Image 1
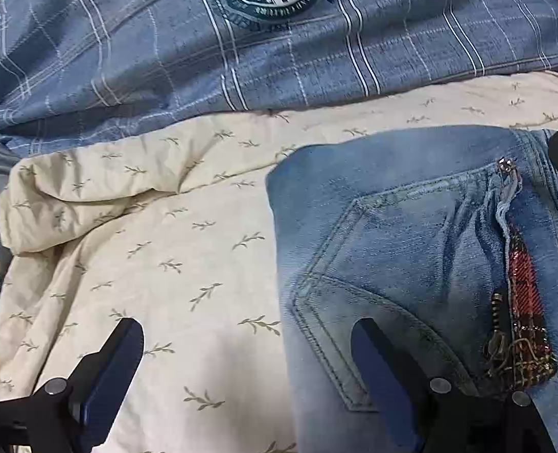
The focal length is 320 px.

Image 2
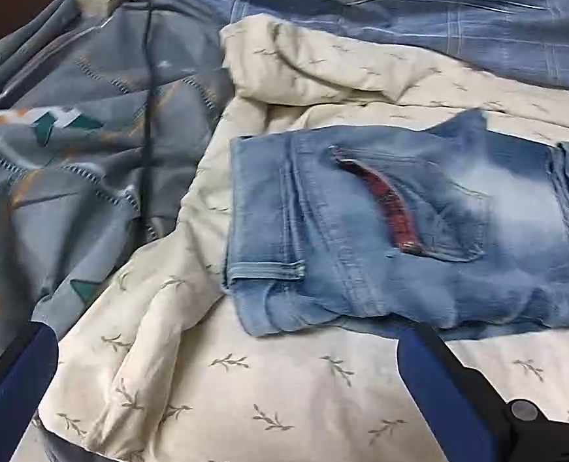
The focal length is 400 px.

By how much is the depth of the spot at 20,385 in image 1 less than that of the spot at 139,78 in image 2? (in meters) 0.207 m
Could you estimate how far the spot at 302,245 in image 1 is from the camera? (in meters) around 0.164 m
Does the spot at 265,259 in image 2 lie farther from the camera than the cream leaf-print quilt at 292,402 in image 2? yes
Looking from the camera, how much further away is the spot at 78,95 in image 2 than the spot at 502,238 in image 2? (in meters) around 0.044 m
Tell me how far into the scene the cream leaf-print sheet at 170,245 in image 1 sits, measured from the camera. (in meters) around 0.267 m
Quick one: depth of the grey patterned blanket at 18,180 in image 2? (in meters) around 0.240 m
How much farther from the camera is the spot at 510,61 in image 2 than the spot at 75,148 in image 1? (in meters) 0.129 m
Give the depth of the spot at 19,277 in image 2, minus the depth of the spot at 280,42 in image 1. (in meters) -0.080 m
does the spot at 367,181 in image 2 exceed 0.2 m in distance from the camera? yes
